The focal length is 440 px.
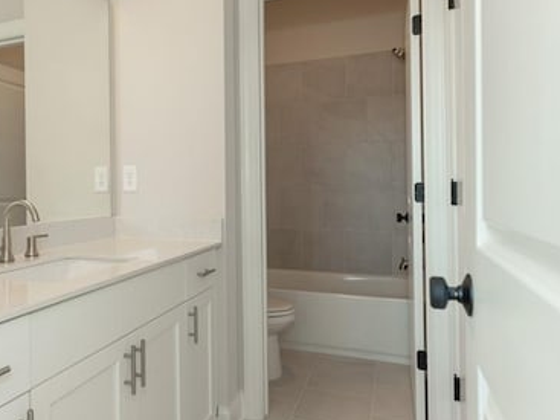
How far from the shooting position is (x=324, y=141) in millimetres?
3768

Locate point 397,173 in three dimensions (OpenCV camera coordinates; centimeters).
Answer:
(88, -29, 361)

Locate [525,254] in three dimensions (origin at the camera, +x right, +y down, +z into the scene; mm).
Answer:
(227, 40, 467)

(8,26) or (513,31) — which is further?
(8,26)

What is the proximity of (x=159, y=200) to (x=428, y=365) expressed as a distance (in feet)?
4.39

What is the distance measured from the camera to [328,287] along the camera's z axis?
12.1 ft

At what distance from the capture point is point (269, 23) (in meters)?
3.75

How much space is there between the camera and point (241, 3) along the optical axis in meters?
2.06

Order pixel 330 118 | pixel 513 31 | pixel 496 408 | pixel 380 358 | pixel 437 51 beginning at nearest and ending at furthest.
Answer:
pixel 513 31
pixel 496 408
pixel 437 51
pixel 380 358
pixel 330 118

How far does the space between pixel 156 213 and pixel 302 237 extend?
2.03 meters

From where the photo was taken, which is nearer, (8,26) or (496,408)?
(496,408)

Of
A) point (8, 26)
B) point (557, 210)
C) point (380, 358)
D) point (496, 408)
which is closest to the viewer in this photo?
point (557, 210)

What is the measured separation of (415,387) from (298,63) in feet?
8.75

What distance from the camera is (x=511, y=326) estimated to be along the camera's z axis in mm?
506

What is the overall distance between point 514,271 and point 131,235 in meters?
1.79

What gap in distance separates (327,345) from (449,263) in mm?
1332

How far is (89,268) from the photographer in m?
1.52

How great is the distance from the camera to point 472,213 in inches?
27.0

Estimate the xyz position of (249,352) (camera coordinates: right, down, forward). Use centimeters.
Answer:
(-16, 67, 213)

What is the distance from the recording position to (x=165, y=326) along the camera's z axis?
4.65 feet

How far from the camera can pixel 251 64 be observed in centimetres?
205

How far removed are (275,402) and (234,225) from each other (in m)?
0.95

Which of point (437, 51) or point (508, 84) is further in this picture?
point (437, 51)
